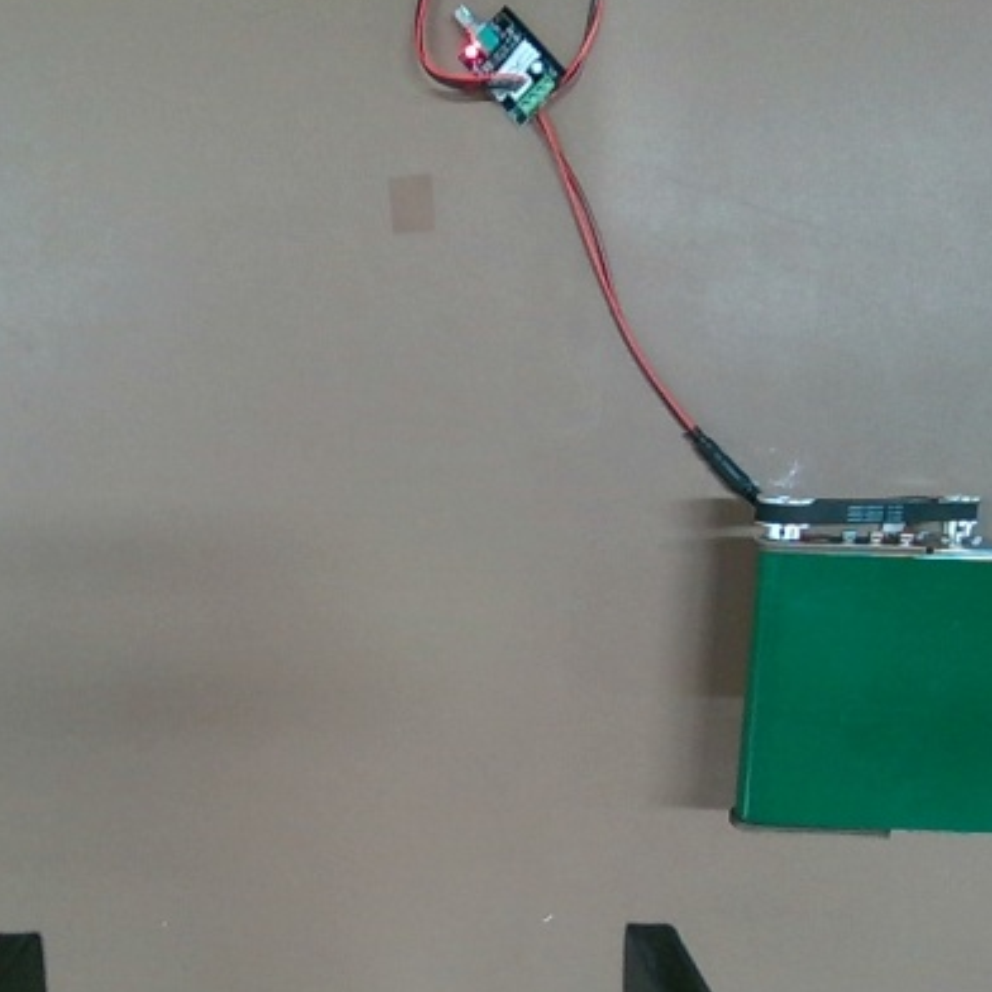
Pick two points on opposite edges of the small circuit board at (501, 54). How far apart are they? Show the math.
Actual span ~ 6.6 cm
Endpoints: (459, 8), (544, 101)
Span in the image = sqrt((544 - 459)**2 + (101 - 8)**2) = 126 px
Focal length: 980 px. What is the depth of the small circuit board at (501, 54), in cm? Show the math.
Distance from the camera = focal length * actual span / span in the image = 980 * 6.6 / 126 = 51.3 cm
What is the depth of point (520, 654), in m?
0.586
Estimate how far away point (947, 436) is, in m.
0.542
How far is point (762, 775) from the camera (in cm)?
52.0
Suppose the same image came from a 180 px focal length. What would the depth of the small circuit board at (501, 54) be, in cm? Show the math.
Distance from the camera = focal length * actual span / span in the image = 180 * 6.6 / 126 = 9.4 cm
